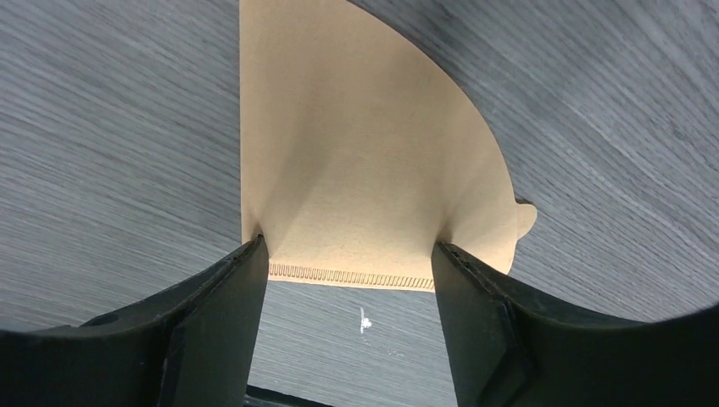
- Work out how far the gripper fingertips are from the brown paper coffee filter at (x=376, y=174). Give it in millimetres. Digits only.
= 38
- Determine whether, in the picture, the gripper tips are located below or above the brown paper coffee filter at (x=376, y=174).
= below
